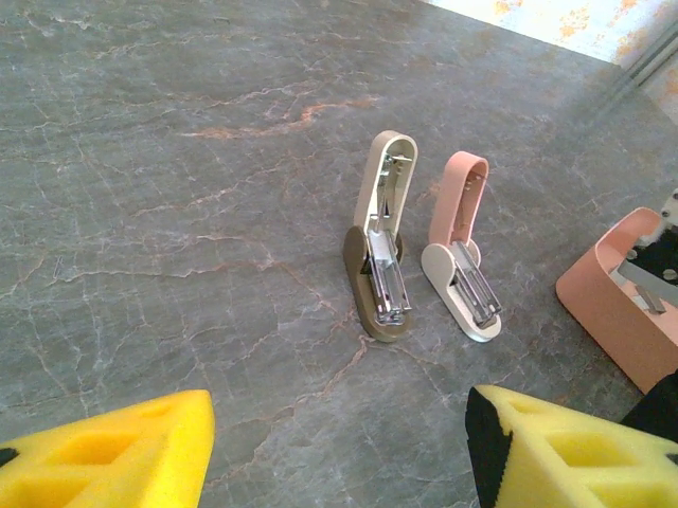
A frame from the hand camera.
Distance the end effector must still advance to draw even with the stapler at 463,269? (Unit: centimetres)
15.7 centimetres
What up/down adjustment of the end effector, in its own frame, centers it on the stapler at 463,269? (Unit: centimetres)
down: 4.7 centimetres
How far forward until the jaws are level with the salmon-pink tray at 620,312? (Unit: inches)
6.2 inches
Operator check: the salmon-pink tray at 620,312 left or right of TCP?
right
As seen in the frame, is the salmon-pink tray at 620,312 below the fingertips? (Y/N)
N
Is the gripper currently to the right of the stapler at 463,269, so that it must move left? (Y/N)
N
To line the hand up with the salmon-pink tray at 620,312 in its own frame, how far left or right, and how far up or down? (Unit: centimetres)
right: 18.1 centimetres / down: 7.8 centimetres
